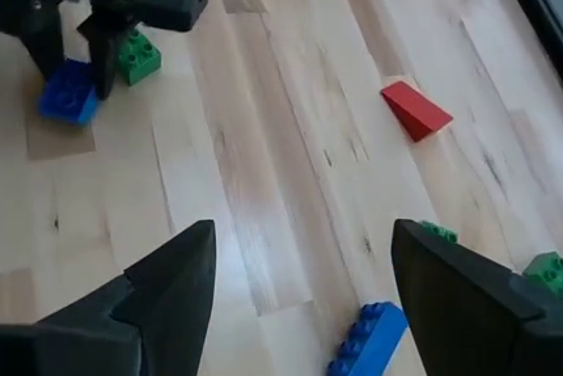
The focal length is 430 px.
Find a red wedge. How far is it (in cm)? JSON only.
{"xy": [415, 109], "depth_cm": 38.7}
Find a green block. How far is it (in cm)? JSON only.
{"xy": [140, 54], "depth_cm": 33.6}
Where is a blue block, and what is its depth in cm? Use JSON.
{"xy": [70, 96], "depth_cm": 30.7}
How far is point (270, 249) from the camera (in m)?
0.32
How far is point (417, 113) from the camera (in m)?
0.38
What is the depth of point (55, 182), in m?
0.30
